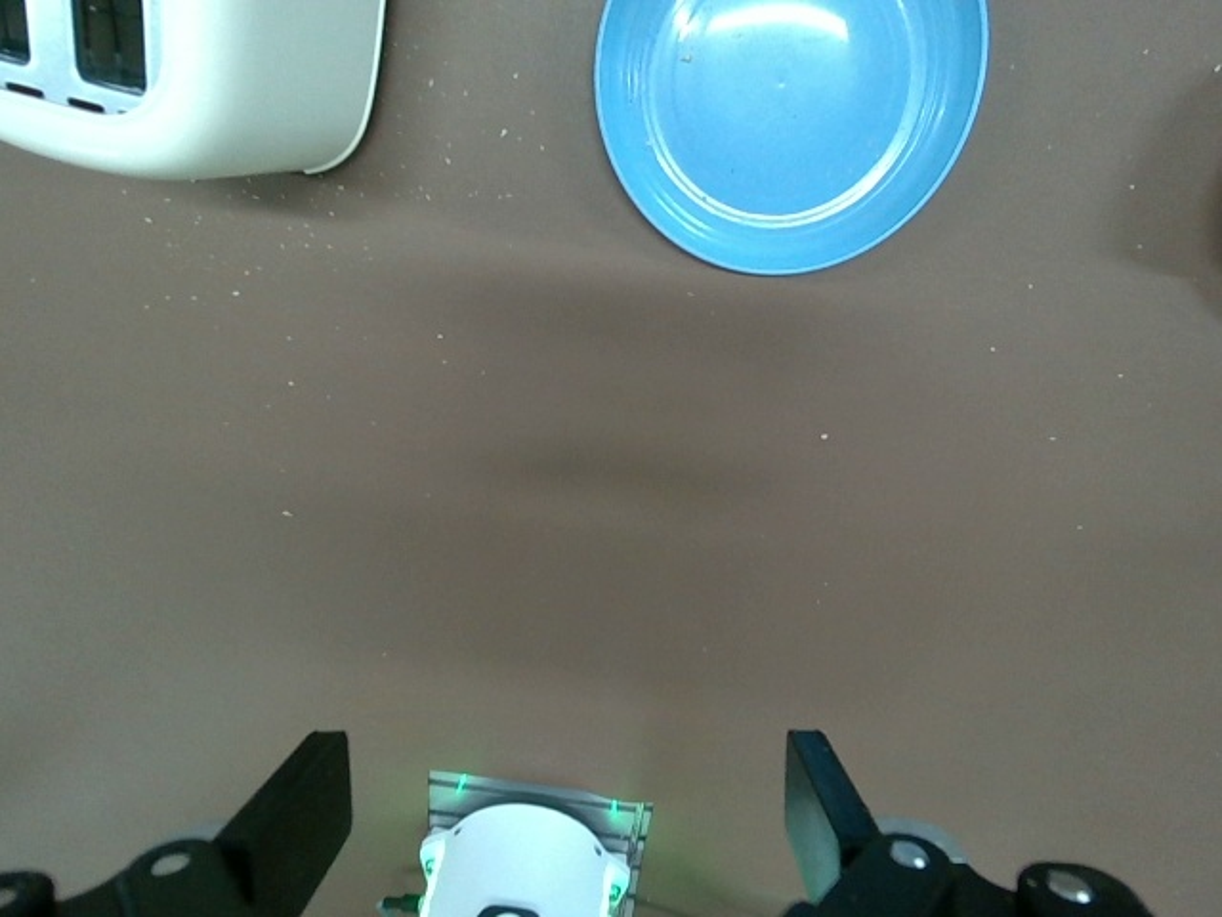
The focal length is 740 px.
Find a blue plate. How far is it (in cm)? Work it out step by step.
Location: (778, 132)
Edges: (604, 137), (965, 137)
Size in the image = 965 - 604 = 361 px
Actual size ≈ 18.9 cm
Depth = focal length * actual size / size in the image = 740 * 18.9 / 361 = 38.7 cm
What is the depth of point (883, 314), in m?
0.449
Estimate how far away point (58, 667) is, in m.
0.603
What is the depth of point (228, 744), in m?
0.630
